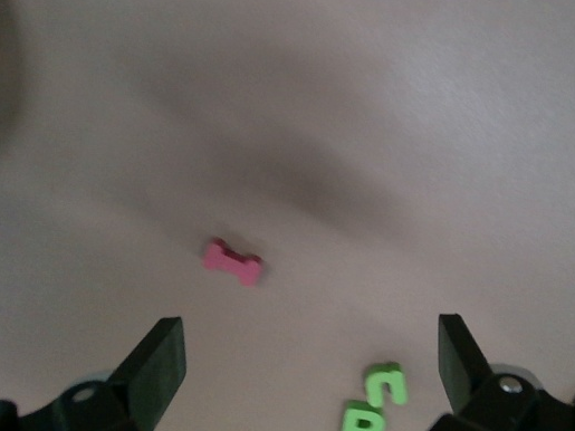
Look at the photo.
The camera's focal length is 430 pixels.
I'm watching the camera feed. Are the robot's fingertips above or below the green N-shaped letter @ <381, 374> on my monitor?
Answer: above
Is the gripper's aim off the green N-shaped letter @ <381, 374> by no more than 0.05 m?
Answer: no
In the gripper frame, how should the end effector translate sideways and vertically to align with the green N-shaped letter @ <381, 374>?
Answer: right 3.6 cm, then down 7.9 cm
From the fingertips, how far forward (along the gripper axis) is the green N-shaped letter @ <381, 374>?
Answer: 9.0 cm
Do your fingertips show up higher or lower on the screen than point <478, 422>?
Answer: higher
